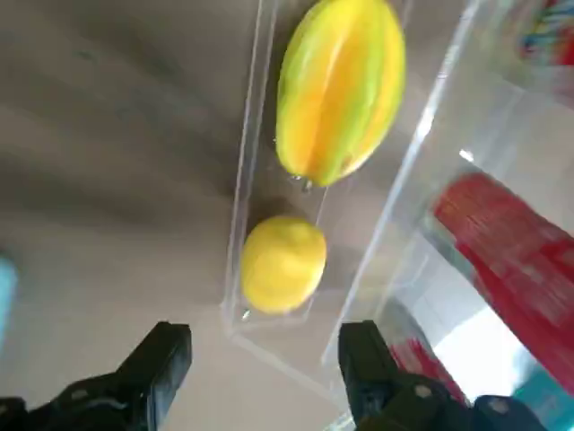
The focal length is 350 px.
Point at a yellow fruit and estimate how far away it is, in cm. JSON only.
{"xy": [282, 262], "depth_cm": 24.7}
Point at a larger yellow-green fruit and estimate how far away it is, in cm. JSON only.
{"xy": [340, 88], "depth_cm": 17.4}
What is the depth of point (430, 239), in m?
0.208
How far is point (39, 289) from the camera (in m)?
0.259
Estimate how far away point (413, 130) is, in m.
0.276
